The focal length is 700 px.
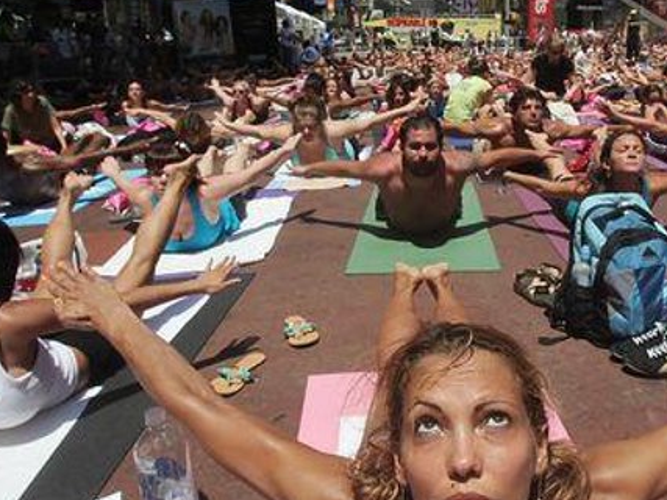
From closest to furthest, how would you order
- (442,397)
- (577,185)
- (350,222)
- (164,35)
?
(442,397)
(577,185)
(350,222)
(164,35)

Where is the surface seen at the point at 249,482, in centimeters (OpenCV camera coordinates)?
(-21, 62, 195)

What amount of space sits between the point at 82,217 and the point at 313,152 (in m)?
2.76

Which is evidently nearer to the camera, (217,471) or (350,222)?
(217,471)

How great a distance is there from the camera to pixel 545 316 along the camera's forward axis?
15.7 ft

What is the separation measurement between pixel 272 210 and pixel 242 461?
6645mm

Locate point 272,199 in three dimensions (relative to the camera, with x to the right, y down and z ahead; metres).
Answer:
(-0.68, -0.62, 9.07)

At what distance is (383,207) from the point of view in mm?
7362

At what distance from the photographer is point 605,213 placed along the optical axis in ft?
14.2

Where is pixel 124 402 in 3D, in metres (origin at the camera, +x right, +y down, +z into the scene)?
(-1.09, 0.84, 4.12)

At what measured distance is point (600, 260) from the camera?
419cm

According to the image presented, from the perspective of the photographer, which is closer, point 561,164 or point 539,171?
point 561,164

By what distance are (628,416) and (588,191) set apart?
2321mm

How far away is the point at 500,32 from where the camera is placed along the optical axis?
7409cm

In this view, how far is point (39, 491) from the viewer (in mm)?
3365

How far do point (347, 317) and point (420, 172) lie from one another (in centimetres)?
187

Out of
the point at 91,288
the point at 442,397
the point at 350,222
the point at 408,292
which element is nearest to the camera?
the point at 442,397

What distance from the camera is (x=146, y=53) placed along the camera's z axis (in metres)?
27.8

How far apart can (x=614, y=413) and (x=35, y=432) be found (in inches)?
117

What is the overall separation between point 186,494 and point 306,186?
7157 millimetres

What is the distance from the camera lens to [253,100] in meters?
12.5

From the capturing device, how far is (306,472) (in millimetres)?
1888

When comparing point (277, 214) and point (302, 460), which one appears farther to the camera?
point (277, 214)
